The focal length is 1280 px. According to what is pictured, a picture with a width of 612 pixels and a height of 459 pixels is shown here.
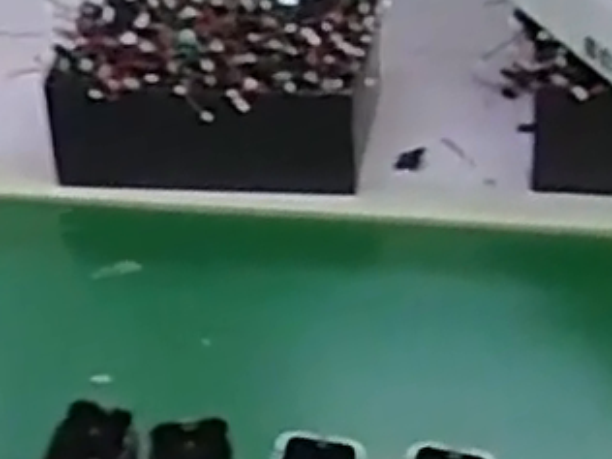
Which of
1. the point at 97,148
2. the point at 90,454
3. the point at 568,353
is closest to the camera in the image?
the point at 90,454

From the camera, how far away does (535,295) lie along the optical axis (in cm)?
105.8

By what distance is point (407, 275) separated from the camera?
1141mm

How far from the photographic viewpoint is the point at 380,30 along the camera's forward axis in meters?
1.037

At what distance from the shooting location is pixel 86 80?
0.944 m

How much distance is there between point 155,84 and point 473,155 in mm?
250

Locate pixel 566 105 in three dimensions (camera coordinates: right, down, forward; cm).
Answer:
(18.3, -8.7, 89.6)

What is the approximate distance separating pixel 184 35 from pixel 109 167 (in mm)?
120

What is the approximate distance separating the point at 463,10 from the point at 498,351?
305mm

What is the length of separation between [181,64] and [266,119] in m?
0.073

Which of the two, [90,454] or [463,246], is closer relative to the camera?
[90,454]

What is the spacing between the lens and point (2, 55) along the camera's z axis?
1.206m

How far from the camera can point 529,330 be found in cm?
108.1

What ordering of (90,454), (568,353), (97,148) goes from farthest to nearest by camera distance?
(568,353) → (97,148) → (90,454)

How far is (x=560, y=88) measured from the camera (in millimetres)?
896

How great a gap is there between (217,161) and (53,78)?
138 millimetres

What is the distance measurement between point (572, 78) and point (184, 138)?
0.931 feet

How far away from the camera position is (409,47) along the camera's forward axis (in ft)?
3.402

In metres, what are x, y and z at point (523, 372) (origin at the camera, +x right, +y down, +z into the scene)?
(0.190, 0.124, 1.115)

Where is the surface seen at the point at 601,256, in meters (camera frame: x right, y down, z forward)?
(0.225, 0.021, 0.970)

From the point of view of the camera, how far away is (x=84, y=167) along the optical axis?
0.971m

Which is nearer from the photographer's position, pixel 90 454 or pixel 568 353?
pixel 90 454

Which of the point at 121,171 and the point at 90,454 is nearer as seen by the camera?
the point at 90,454
